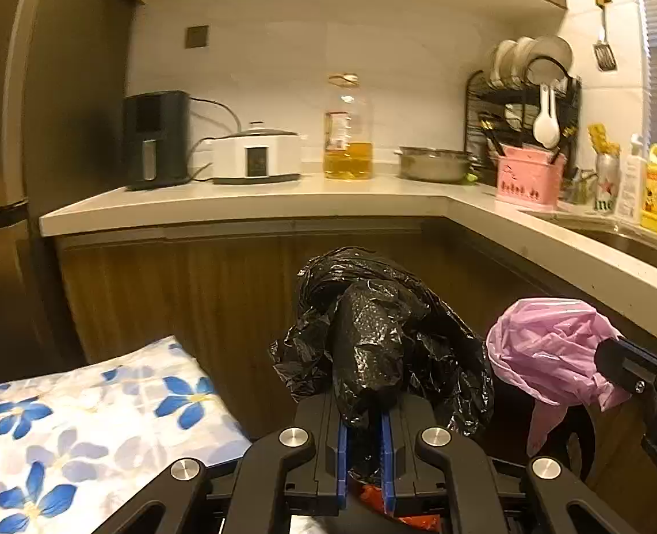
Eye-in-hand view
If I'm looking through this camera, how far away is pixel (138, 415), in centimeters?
33.7
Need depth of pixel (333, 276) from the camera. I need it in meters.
0.125
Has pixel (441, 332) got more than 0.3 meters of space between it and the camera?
no
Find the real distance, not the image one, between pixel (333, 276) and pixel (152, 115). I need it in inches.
42.8
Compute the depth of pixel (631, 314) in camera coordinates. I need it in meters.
0.277
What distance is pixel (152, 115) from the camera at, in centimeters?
93.4
